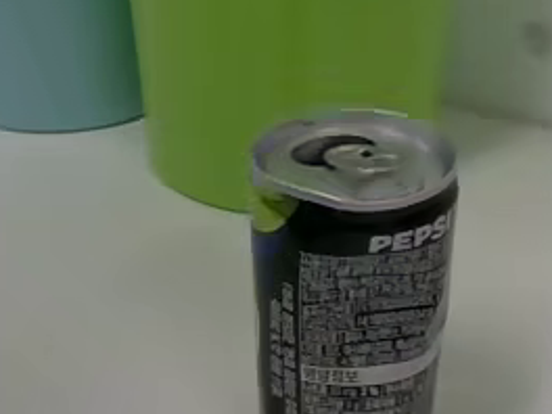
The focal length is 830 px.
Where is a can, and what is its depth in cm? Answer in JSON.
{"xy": [354, 241], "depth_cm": 19.2}
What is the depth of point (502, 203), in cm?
38.6
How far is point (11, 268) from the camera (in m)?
0.358
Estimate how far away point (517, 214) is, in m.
0.377
